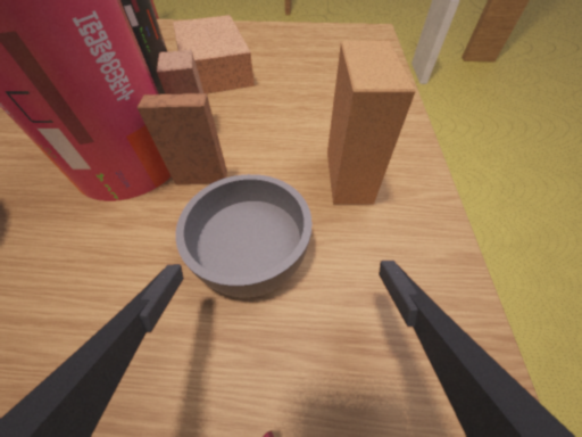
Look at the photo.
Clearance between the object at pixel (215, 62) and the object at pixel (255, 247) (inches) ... 6
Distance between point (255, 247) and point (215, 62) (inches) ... 8
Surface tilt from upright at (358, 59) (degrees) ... 90
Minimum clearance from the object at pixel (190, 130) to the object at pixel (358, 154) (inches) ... 3
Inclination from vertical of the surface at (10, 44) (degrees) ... 0
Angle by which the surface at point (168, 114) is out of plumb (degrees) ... 0
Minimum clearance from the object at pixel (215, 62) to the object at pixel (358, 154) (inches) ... 5
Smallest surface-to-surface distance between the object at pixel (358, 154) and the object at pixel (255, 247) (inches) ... 1
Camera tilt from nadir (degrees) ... 37
